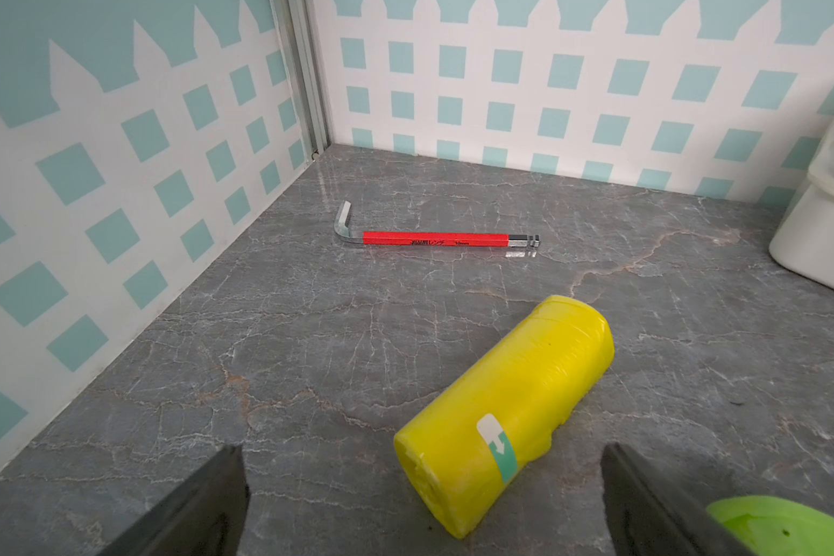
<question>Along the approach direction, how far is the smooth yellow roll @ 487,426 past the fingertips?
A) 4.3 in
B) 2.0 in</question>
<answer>B</answer>
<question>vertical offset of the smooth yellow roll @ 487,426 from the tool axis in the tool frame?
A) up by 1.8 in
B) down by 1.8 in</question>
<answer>B</answer>
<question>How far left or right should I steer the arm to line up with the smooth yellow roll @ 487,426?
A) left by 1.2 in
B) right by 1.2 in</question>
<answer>B</answer>
